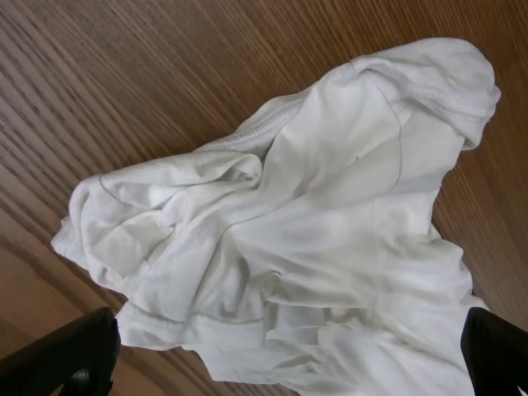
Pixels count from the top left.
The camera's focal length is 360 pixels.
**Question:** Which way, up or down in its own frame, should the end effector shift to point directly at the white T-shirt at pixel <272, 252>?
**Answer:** down

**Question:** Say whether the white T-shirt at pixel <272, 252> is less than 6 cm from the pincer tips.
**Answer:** no

